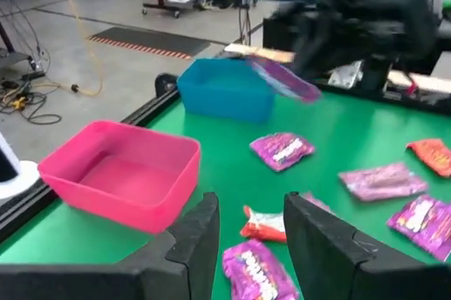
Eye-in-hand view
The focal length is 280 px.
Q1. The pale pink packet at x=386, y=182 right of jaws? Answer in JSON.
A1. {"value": true}

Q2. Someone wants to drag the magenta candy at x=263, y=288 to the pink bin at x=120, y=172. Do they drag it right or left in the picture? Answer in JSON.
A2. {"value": "left"}

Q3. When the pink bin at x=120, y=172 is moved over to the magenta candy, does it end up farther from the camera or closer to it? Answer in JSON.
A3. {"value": "closer"}

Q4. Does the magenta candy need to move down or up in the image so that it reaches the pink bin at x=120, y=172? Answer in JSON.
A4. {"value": "up"}

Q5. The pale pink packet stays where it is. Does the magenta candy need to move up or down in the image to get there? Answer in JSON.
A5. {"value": "up"}

